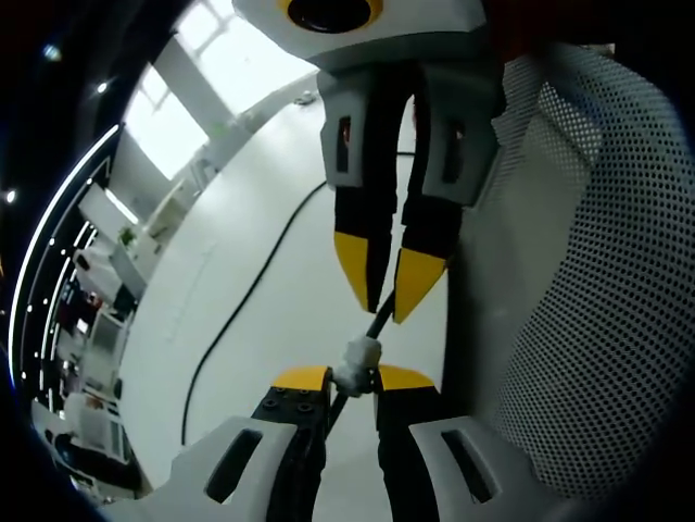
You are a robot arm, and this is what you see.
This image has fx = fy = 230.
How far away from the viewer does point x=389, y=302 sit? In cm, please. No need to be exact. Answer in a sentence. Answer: The z-distance from the camera to point x=389, y=302 is 11 centimetres.
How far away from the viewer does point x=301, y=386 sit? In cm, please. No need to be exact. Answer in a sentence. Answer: The z-distance from the camera to point x=301, y=386 is 8 centimetres.
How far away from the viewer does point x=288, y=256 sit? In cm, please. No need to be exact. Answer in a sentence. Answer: The z-distance from the camera to point x=288, y=256 is 37 centimetres.
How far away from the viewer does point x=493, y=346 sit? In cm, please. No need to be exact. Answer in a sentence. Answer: The z-distance from the camera to point x=493, y=346 is 17 centimetres.
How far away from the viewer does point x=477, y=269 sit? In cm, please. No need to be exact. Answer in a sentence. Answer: The z-distance from the camera to point x=477, y=269 is 22 centimetres.
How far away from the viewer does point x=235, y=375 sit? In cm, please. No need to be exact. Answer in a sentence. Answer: The z-distance from the camera to point x=235, y=375 is 28 centimetres.
